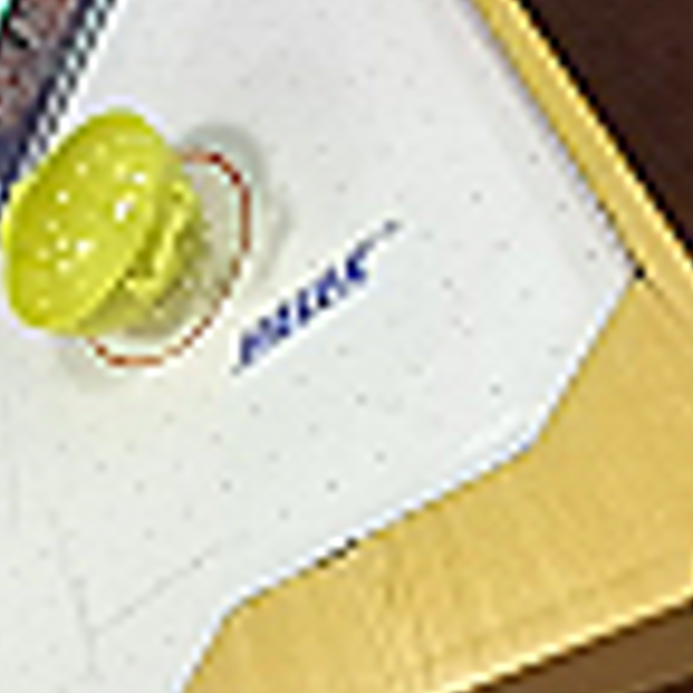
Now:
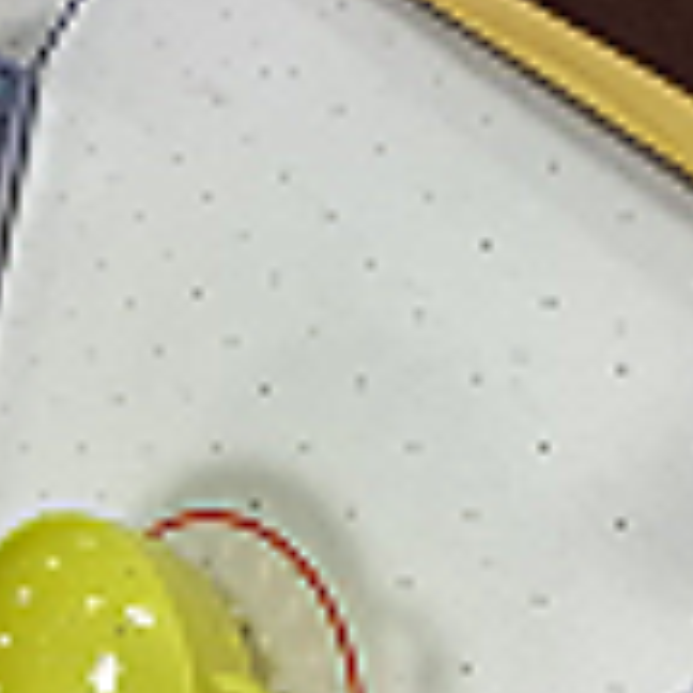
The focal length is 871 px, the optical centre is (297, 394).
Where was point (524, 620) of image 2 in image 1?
[330, 198]
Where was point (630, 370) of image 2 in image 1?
[413, 79]
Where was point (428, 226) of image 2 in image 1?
out of view
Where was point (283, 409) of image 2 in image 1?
[250, 94]
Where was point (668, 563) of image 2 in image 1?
[397, 168]
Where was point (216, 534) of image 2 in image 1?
[196, 169]
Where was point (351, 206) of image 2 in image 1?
out of view
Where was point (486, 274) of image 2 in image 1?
[370, 27]
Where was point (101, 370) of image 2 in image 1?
[156, 69]
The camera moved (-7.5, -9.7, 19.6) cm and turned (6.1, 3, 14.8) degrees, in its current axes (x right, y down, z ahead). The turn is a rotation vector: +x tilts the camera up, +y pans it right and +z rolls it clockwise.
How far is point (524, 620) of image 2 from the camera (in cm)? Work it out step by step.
In image 1: (330, 198)
Lens distortion: small
Corrected for the turn = (330, 198) rotated by (-6.1, -3, -14.8) degrees = (246, 296)
Parallax in y = 296 - 620 = -324 px
Pixels from centre = 296 - 394 = -98 px
Depth = (focal length · move down - pixels from centre · move ahead) / parallax = (871 · (-9.7) - (-98) · 19.6) / (-324) = (-8448.7 - (-1920.8)) / (-324) = -6527.9 / (-324) = 20.1 cm
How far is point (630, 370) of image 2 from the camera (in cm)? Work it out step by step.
In image 1: (413, 79)
Lens distortion: small
Corrected for the turn = (413, 79) rotated by (-6.1, -3, -14.8) degrees = (295, 168)
Parallax in x = 295 - 630 = -335 px
Pixels from centre = 295 - 297 = -2 px
Depth = (focal length · move right - pixels from centre · move ahead) / parallax = (871 · (-7.5) - (-2) · 19.6) / (-335) = (-6532.5 - (-39.2)) / (-335) = -6493.3 / (-335) = 19.4 cm
